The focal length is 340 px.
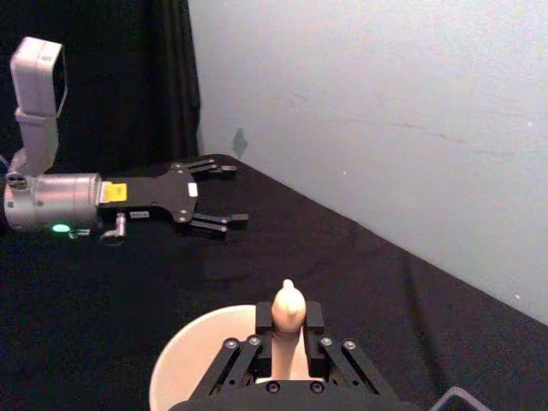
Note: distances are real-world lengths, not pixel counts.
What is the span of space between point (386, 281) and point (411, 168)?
161 mm

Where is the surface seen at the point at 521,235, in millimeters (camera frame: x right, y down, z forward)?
(283, 34, 380)

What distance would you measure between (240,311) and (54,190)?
0.671 feet

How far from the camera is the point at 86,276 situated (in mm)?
431

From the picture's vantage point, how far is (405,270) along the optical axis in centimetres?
45.5

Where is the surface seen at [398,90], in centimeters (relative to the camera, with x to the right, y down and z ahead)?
(17.1, -15.6, 45.4)

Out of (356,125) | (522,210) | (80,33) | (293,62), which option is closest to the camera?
(522,210)

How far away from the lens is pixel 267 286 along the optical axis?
427 millimetres

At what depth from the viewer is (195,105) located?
0.930m

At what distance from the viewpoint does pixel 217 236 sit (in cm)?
34.7

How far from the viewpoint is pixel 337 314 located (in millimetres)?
385

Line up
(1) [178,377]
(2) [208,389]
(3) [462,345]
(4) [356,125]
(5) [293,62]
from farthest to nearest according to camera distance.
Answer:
1. (5) [293,62]
2. (4) [356,125]
3. (3) [462,345]
4. (1) [178,377]
5. (2) [208,389]

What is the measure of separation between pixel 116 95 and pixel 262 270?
2.197 ft

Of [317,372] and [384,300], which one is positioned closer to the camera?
[317,372]

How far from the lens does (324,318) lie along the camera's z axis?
1.244ft

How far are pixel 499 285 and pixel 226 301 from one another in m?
0.337

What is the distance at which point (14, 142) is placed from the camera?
77.8cm

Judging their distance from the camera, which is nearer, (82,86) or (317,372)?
(317,372)

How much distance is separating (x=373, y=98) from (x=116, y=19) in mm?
670

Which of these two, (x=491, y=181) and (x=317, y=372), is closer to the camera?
(x=317, y=372)

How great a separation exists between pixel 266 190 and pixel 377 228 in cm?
23.7

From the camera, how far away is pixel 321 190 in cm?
63.0

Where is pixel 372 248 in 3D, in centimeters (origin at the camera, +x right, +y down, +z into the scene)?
(15.0, 6.4, 50.1)
